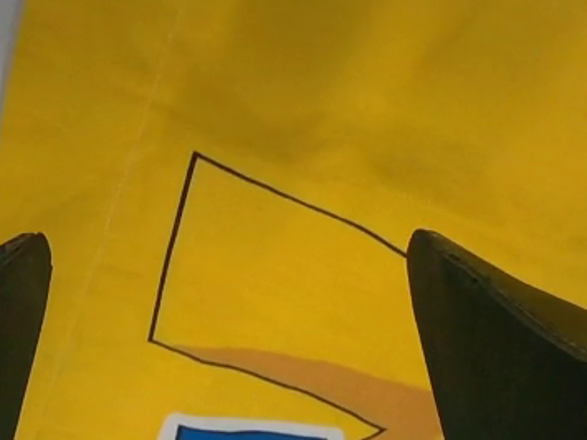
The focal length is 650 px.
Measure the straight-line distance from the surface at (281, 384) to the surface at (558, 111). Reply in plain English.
Somewhere around 148 mm.
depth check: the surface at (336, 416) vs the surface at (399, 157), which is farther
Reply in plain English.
I think the surface at (336, 416).
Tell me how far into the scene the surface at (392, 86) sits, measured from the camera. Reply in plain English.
It's roughly 196 mm from the lens.
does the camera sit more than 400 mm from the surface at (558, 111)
Nope.
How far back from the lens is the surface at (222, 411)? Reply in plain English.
I'd estimate 280 mm.
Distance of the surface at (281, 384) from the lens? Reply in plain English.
It's roughly 270 mm from the lens.
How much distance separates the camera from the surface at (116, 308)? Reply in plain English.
The surface at (116, 308) sits about 245 mm away.
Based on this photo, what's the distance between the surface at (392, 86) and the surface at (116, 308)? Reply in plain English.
Around 132 mm, point to point.
